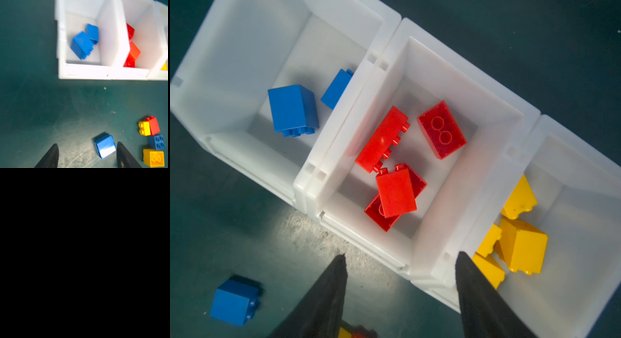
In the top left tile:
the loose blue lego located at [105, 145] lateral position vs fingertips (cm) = right 4
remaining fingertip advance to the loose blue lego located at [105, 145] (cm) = 7
